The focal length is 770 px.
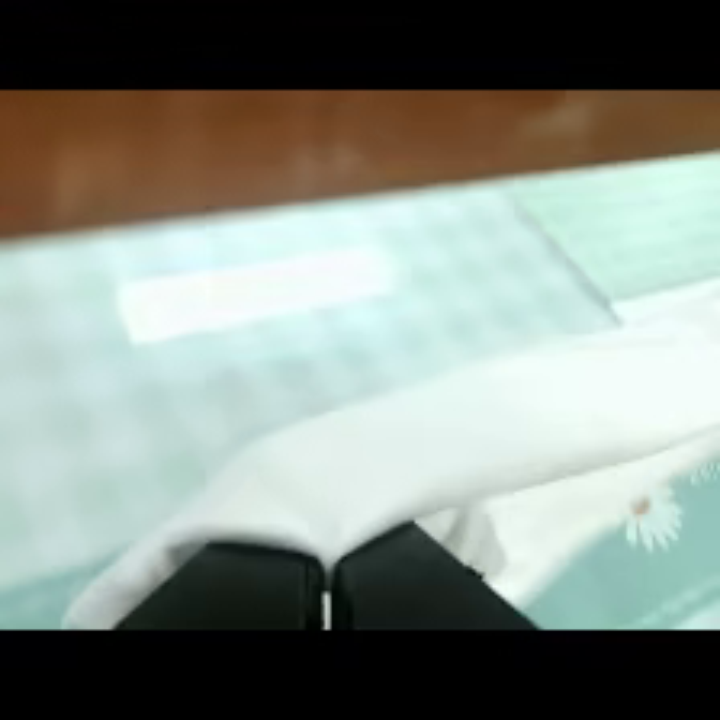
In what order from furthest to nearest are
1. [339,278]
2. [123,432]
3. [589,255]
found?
[589,255] > [339,278] > [123,432]

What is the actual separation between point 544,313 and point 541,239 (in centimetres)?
15.0

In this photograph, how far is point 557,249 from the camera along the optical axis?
3.537 ft

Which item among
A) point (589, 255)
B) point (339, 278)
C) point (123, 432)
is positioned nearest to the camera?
point (123, 432)

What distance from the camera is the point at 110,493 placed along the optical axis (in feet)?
2.110

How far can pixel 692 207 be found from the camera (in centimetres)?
127.6

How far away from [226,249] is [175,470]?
298 millimetres

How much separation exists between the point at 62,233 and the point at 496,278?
52.8 centimetres

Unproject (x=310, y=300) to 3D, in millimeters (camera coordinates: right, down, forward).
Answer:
(-28, -80, 862)

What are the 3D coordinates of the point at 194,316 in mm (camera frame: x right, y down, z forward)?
(-145, -57, 794)

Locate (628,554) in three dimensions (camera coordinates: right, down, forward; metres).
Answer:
(0.297, 0.185, 0.782)

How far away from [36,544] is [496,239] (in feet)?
2.324

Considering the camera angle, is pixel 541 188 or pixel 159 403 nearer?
pixel 159 403

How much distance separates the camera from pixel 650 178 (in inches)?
50.94

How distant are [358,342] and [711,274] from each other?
639 millimetres

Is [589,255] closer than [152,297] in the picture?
No

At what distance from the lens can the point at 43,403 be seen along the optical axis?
676 millimetres

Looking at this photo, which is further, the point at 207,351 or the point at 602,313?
the point at 602,313

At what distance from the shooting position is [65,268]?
0.778 m

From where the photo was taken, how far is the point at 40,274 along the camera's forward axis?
0.763 metres

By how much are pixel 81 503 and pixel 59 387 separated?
4.69 inches

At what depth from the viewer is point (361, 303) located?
886mm

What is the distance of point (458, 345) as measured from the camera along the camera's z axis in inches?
35.13
